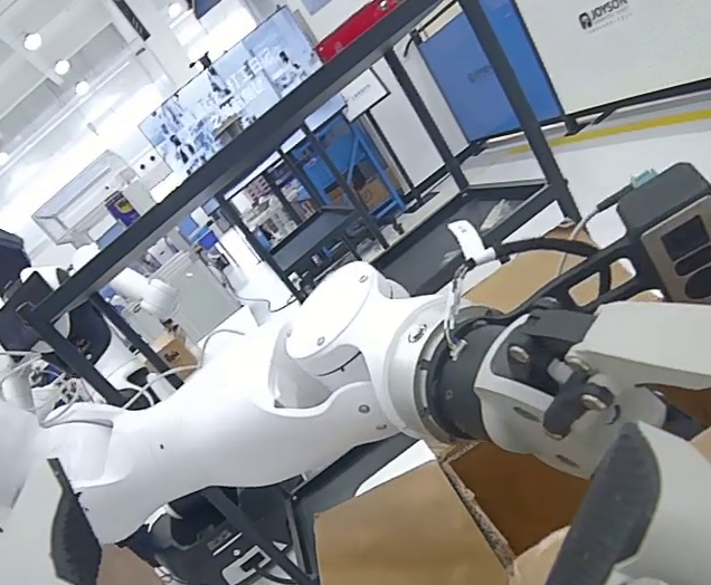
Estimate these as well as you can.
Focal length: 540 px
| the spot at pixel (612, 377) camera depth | 16 cm |
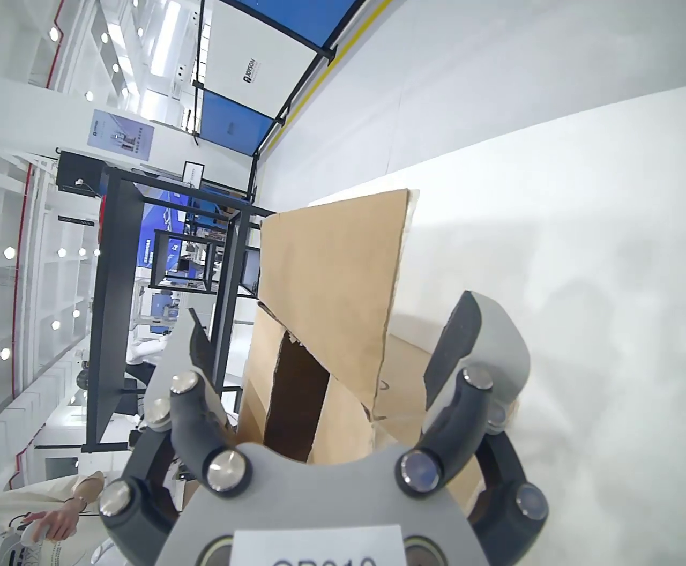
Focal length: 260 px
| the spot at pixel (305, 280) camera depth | 22 cm |
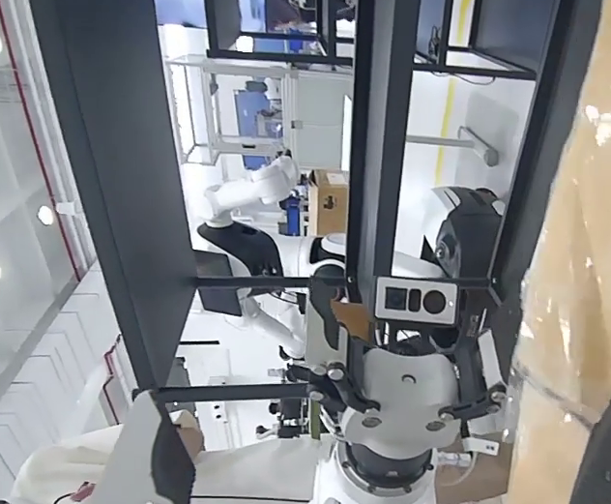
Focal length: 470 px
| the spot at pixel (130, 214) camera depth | 64 cm |
